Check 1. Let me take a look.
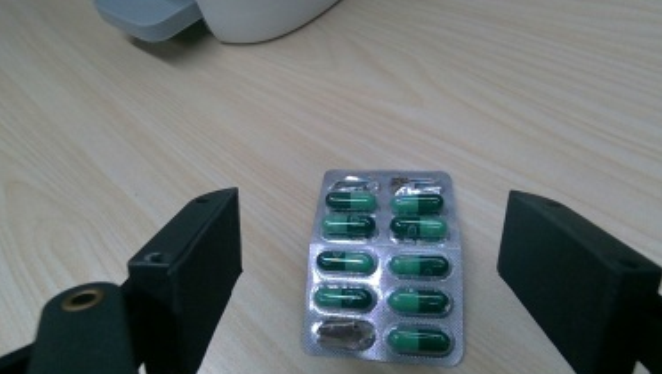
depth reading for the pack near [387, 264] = 13.9 cm
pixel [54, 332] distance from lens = 5.5 cm
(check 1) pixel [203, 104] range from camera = 21.5 cm
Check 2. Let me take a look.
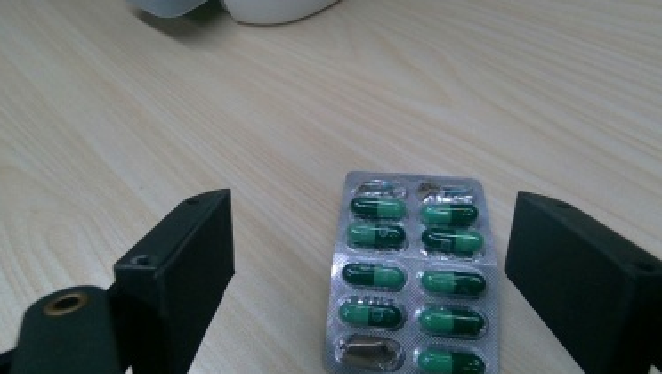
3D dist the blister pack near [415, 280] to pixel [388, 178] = 4.5 cm
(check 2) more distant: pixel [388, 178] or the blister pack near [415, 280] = Pixel [388, 178]
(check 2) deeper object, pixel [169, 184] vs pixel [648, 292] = Pixel [169, 184]
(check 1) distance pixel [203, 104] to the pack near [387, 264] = 13.9 cm
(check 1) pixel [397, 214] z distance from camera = 15.1 cm
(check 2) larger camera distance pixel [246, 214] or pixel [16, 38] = Pixel [16, 38]
